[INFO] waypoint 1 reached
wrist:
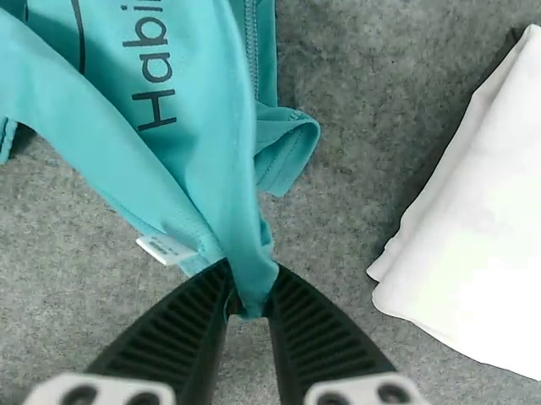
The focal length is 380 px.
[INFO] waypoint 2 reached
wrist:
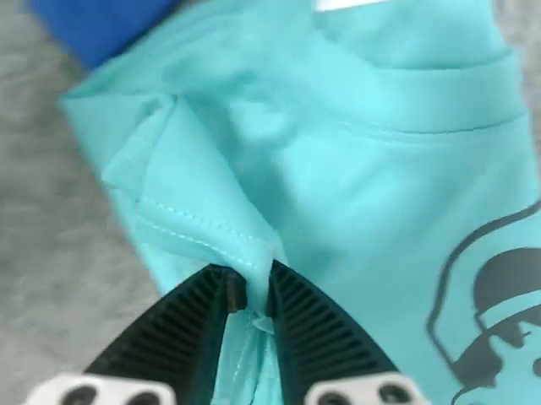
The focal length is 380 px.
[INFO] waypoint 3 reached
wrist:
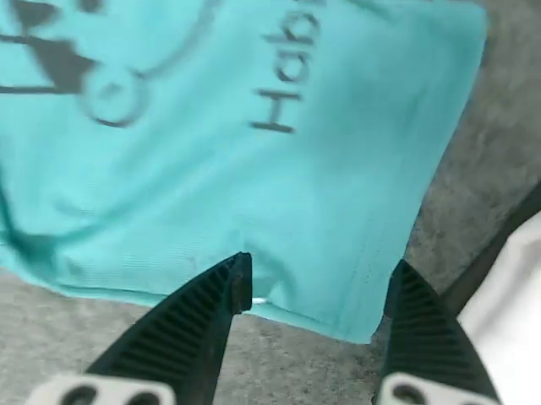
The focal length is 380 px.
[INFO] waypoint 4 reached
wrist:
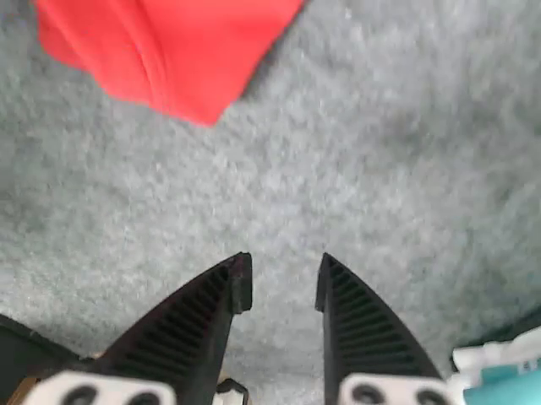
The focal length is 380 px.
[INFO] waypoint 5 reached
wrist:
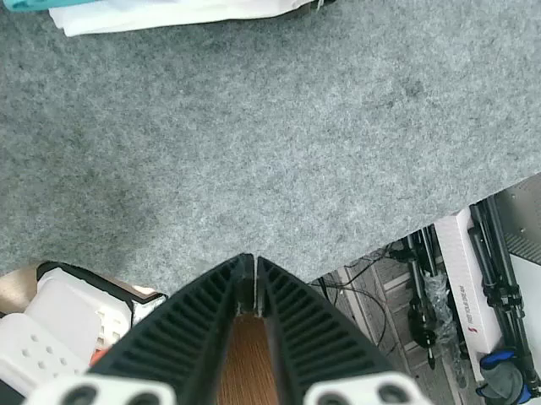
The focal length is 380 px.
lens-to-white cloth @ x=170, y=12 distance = 18.5 cm
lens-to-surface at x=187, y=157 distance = 24.0 cm
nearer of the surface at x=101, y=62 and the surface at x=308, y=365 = The surface at x=308, y=365
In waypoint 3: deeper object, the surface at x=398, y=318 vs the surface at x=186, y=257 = The surface at x=186, y=257
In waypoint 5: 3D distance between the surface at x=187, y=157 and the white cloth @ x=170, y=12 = 8.5 cm
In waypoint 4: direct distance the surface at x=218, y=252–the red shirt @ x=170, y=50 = 10.8 cm
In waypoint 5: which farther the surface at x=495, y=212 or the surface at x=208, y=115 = The surface at x=495, y=212
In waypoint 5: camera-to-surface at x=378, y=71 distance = 25.5 cm
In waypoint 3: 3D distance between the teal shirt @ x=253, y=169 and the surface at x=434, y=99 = 7.9 cm
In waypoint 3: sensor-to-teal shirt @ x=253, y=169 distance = 16.9 cm
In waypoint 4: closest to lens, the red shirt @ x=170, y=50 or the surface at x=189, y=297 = The surface at x=189, y=297
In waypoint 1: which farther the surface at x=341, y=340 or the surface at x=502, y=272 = The surface at x=502, y=272
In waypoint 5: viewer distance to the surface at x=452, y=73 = 26.7 cm
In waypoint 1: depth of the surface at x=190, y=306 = 10.3 cm
